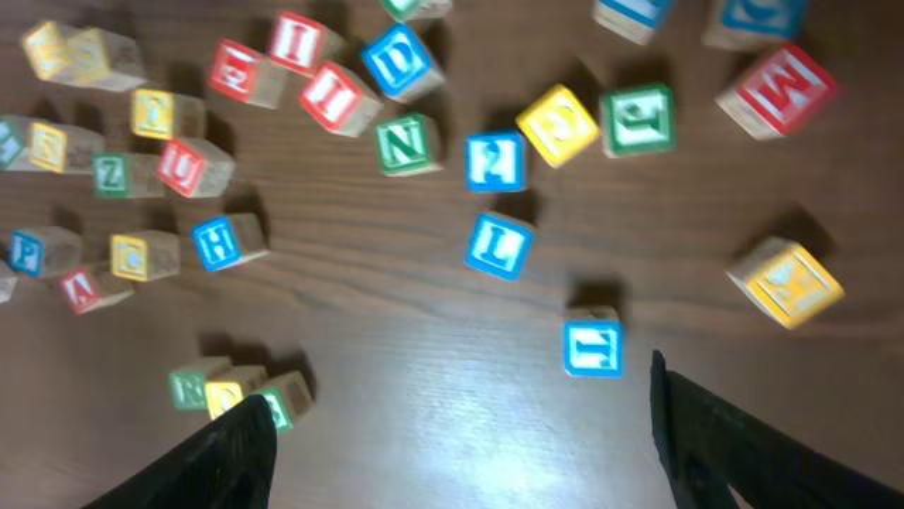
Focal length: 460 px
Question: How far does the hand have to reach forward to get level with the yellow block located at (557, 125)?
[1] 17 cm
[2] 71 cm
[3] 35 cm
Answer: [1] 17 cm

Question: you're the gripper. is the cube located at (786, 86) less than 40 cm from your fingertips?
[1] No
[2] Yes
Answer: [2] Yes

Question: Would the hand remain short of the blue block located at (495, 149) following a 10 cm forward move along its axis?
[1] No
[2] Yes
Answer: [2] Yes

Question: Compute the x-y correction (tool frame, no approach) needed to point the gripper at the yellow block located at (557, 125).
[1] left: 6 cm, up: 3 cm
[2] right: 6 cm, down: 3 cm
[3] left: 6 cm, down: 3 cm
[4] right: 6 cm, up: 3 cm
Answer: [4] right: 6 cm, up: 3 cm

Question: Relative to the hand, does the blue block located at (495, 149) fall on the left or right?
[1] right
[2] left
Answer: [1] right

